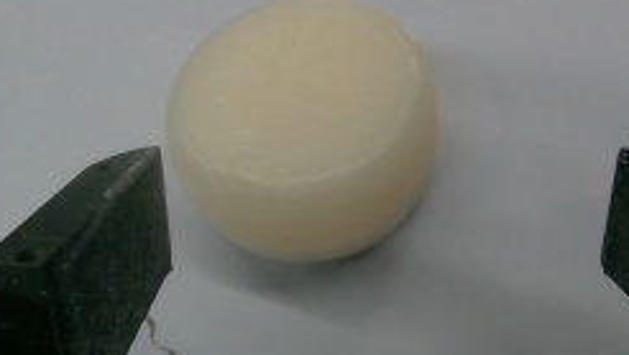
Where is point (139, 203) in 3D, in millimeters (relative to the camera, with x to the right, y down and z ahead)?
(-26, 4, 85)

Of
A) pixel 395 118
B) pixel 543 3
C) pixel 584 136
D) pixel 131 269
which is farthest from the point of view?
pixel 543 3

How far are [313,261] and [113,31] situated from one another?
127 mm

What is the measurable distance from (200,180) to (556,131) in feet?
0.315

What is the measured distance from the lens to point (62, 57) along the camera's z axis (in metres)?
0.203

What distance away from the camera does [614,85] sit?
0.153 m

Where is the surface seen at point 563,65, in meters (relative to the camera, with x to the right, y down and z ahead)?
(0.074, -0.033, 0.159)

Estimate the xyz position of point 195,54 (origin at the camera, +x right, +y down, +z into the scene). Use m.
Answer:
(-0.030, -0.032, 0.143)

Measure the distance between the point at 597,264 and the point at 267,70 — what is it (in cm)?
9.2

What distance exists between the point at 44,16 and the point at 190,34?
6.6 cm

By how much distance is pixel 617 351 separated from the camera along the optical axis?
12.1 cm

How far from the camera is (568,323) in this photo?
126 mm

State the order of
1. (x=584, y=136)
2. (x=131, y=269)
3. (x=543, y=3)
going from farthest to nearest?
(x=543, y=3)
(x=584, y=136)
(x=131, y=269)

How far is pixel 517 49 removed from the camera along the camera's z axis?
16.5 cm

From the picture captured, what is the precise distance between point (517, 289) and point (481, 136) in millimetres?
44

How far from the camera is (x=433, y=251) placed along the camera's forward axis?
141 millimetres

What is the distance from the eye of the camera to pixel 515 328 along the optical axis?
5.04 inches

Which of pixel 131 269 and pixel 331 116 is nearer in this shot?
pixel 131 269

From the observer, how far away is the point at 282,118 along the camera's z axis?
0.126 meters

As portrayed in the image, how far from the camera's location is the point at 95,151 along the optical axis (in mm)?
178

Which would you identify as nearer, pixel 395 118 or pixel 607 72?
pixel 395 118

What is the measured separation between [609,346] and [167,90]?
146 millimetres

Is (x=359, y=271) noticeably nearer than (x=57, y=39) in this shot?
Yes
